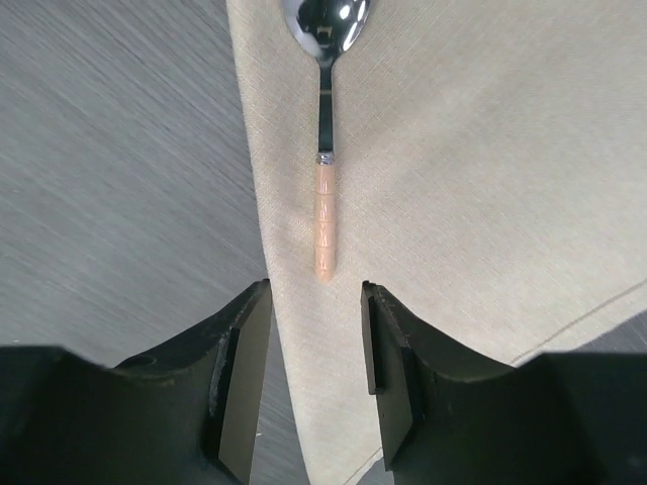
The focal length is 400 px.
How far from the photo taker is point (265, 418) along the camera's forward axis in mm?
323

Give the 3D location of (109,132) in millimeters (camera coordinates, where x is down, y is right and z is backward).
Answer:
(-54, -107, -195)

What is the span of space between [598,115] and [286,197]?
159 millimetres

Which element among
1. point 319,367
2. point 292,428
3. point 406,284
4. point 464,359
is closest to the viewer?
point 464,359

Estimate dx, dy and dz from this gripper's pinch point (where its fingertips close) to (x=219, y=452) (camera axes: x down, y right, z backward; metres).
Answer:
(0.024, -0.018, 0.071)

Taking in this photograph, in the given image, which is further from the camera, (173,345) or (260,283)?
(260,283)

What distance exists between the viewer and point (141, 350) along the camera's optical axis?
0.279 meters

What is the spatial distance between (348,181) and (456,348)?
0.446 ft

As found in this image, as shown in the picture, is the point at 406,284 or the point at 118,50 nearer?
the point at 118,50

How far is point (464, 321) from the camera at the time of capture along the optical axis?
0.263m

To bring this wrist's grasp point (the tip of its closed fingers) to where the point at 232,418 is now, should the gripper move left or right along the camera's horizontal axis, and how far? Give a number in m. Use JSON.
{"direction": "left", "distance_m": 0.018}

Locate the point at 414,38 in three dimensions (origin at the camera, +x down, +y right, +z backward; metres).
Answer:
(-0.088, 0.039, -0.171)

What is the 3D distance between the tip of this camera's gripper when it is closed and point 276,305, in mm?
113

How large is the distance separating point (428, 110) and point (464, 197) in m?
0.053

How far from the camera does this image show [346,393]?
30.5 cm

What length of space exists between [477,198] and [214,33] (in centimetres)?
15.3

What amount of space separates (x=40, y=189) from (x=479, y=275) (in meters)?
0.255

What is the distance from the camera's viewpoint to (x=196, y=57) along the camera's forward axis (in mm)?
177

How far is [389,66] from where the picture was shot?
0.581 ft

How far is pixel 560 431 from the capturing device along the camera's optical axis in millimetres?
34

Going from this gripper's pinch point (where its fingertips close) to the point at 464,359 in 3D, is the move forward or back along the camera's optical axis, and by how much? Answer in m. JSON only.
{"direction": "back", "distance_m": 0.075}

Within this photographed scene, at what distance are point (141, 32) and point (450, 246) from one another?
189mm

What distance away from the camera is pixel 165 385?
0.170 ft

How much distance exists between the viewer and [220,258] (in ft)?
0.775

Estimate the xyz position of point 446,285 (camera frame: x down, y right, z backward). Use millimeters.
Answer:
(27, 75, -246)

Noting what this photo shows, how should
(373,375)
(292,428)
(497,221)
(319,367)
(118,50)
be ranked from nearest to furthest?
(373,375) < (118,50) < (497,221) < (319,367) < (292,428)

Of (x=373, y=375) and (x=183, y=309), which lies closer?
(x=373, y=375)
